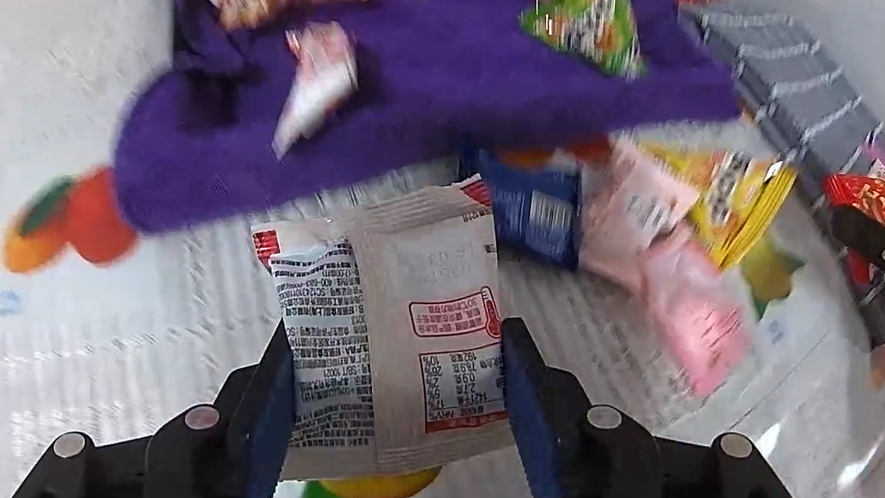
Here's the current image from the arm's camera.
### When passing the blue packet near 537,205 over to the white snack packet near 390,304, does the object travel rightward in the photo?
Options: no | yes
no

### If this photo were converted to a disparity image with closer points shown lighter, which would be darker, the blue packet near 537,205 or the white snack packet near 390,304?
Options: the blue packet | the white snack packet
the blue packet

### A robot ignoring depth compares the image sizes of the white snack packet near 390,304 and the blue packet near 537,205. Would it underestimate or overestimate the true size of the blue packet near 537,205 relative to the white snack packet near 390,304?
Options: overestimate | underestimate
underestimate

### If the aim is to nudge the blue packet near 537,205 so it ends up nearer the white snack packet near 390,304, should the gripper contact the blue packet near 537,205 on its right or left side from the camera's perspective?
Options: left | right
right

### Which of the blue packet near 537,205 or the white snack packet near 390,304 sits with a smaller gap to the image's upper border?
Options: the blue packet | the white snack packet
the blue packet

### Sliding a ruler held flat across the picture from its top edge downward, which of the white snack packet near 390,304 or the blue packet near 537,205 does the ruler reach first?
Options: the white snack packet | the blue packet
the blue packet

